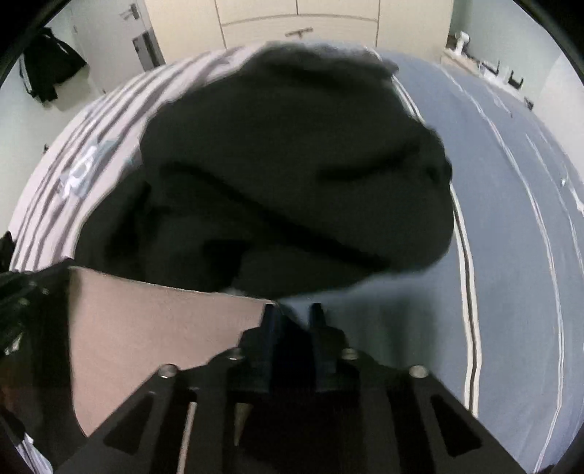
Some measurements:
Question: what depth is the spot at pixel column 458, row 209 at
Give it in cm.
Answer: Approx. 17.0cm

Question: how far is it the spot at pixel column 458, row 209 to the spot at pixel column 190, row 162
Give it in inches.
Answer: Approx. 8.8in

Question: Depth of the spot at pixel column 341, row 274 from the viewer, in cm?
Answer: Approx. 14.2cm

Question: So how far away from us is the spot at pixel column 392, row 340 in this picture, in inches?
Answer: Approx. 5.4in

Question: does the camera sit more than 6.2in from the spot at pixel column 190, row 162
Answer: No

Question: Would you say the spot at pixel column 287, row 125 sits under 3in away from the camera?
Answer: No

